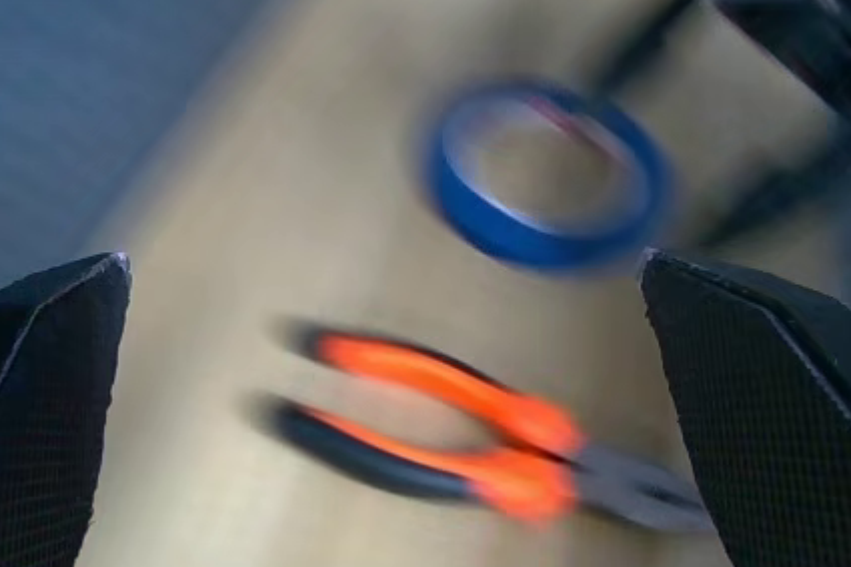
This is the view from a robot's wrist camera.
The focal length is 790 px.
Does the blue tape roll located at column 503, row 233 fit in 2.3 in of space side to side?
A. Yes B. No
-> B
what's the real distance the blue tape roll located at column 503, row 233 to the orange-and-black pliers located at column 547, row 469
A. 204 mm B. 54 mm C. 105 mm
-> C
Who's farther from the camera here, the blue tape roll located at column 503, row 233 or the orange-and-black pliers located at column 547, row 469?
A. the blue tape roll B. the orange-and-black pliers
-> A
